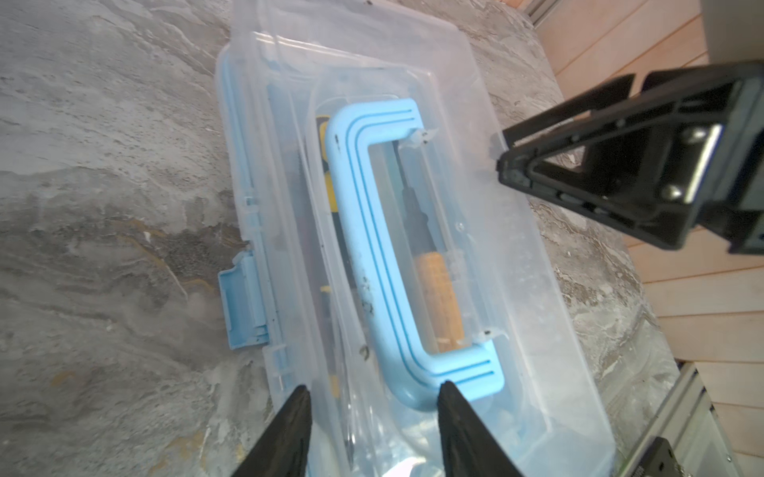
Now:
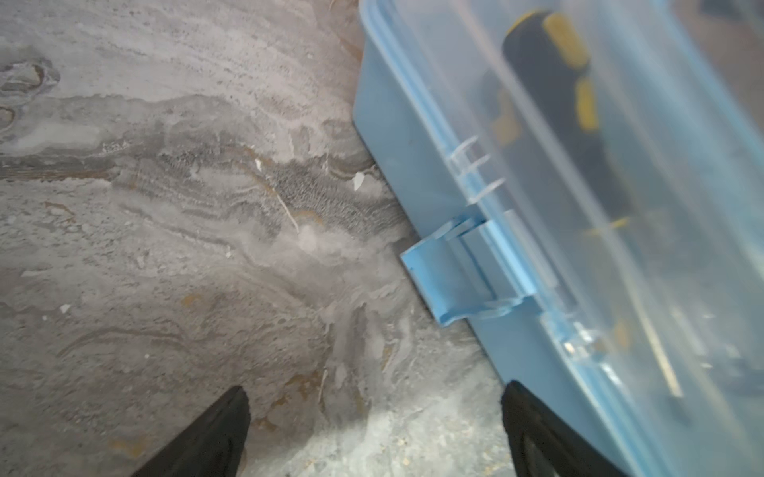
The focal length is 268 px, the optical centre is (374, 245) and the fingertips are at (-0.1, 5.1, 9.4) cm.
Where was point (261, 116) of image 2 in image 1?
[153, 188]
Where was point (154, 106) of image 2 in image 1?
[28, 179]
